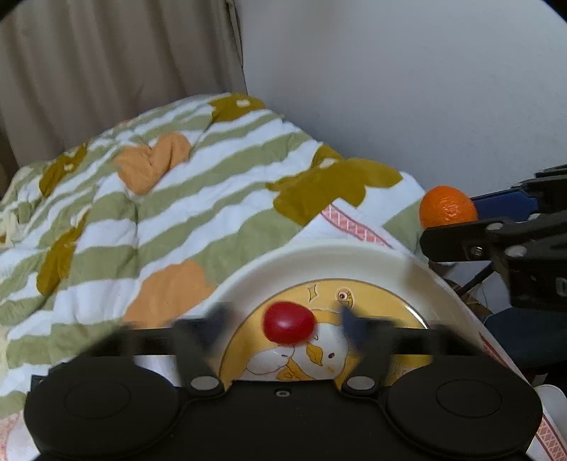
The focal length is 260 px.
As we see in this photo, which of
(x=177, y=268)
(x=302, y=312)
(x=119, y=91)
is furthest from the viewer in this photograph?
(x=119, y=91)

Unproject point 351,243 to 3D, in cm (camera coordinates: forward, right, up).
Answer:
(19.2, 5.0, 0.3)

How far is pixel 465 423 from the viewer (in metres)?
0.04

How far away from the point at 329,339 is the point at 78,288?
0.42m

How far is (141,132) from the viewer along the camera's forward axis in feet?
2.47

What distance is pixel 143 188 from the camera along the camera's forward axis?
1.835ft

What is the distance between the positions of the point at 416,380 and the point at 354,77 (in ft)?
2.50

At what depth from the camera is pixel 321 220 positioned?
26.9cm

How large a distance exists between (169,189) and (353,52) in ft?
1.96

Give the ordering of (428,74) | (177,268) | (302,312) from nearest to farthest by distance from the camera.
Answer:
(302,312), (177,268), (428,74)

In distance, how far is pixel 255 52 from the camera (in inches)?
33.29

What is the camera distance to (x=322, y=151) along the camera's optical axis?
547mm

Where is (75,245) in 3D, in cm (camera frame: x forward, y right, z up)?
(42.7, -43.4, 0.3)

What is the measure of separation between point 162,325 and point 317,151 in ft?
1.50

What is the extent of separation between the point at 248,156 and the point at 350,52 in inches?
16.10

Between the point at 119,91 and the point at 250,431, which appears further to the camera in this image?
the point at 119,91

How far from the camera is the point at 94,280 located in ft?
1.21

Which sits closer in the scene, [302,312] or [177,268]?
[302,312]

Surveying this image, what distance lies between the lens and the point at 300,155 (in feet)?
1.95

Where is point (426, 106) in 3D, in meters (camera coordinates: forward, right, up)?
(0.495, 0.337, 0.330)

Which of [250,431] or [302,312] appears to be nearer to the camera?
[250,431]

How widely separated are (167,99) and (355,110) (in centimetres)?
86.3

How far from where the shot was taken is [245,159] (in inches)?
23.88
